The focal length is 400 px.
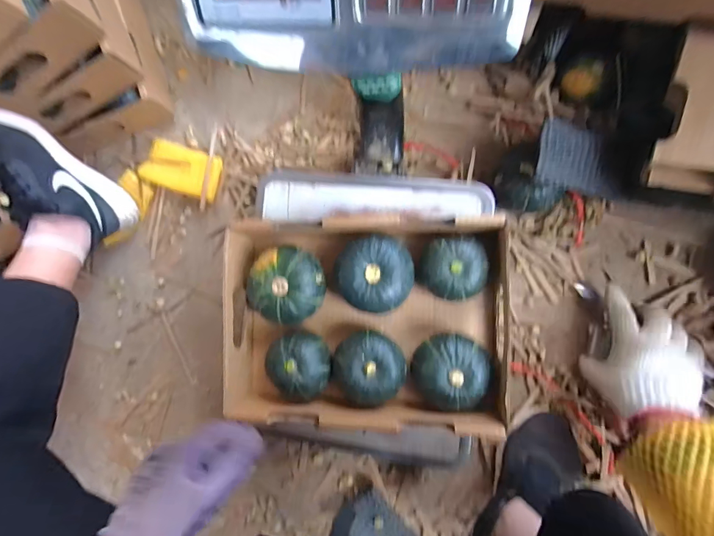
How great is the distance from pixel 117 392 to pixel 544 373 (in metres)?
0.641

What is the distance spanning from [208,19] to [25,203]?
1.305 feet

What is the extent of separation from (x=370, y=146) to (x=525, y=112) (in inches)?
8.16

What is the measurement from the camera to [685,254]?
1.642 feet

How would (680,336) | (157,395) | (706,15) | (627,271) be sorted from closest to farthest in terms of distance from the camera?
(706,15)
(680,336)
(627,271)
(157,395)

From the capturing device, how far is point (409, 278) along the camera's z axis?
42.8 cm

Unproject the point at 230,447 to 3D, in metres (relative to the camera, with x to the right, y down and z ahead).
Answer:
(-0.112, 0.159, 0.351)

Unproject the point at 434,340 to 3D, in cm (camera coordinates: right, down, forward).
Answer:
(8.4, 7.8, 42.6)

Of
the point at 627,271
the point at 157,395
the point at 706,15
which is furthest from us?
the point at 157,395

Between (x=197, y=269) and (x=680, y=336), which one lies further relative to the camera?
(x=197, y=269)

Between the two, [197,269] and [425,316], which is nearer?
[425,316]

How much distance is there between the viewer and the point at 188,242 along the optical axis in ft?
2.052

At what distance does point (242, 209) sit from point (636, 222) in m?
0.544

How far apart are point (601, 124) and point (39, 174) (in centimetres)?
72.2

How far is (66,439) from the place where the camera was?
64.2 cm

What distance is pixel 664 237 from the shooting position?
1.660ft

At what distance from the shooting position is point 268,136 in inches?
23.71

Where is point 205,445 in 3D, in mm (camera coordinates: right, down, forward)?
(-132, 155, 347)

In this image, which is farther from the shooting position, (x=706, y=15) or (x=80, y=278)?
(x=80, y=278)

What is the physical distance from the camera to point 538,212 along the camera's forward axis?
535 millimetres

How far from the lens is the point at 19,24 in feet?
1.393

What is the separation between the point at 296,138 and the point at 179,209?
0.705 feet

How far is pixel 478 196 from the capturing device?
470 millimetres
